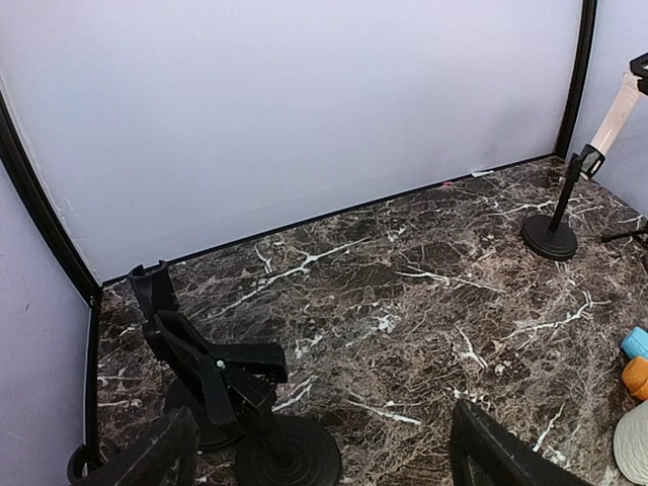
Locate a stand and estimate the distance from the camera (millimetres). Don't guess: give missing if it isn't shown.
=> <549, 235>, 516 mm
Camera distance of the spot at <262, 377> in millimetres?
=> Around 176 mm.
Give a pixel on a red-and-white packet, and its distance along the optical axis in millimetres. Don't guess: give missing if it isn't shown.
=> missing
